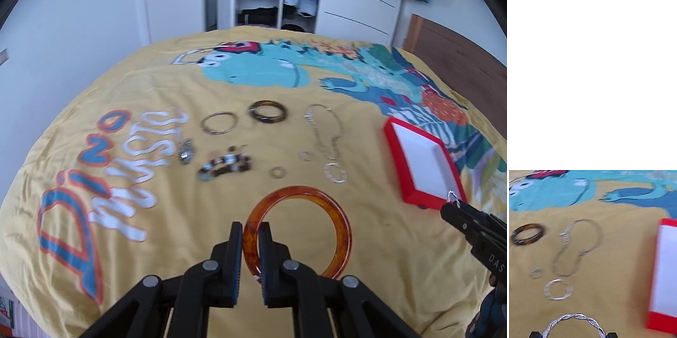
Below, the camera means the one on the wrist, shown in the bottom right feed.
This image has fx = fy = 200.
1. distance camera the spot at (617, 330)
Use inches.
Somewhere near 8.9 in.
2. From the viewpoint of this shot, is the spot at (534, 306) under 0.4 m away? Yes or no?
yes
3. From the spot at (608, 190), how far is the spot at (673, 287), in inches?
About 14.8 in.
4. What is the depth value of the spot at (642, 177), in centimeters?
About 62.3 cm from the camera.
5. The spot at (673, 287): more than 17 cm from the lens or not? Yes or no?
yes
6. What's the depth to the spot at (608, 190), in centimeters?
The depth is 55.5 cm.
